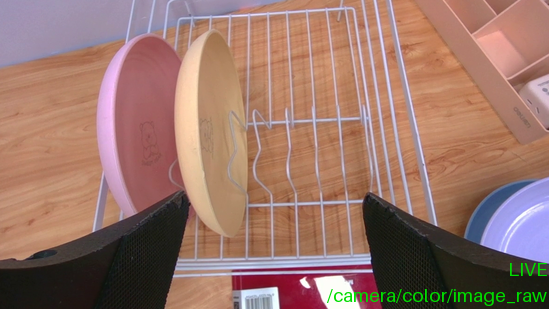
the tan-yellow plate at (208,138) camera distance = 32 cm.
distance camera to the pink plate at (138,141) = 29 cm.
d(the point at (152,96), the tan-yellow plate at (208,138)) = 7 cm.
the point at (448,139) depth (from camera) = 41 cm.
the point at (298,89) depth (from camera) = 45 cm.
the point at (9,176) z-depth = 42 cm.
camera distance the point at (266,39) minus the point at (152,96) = 17 cm.
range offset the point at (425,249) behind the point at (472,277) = 2 cm.
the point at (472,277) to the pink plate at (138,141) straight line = 28 cm.
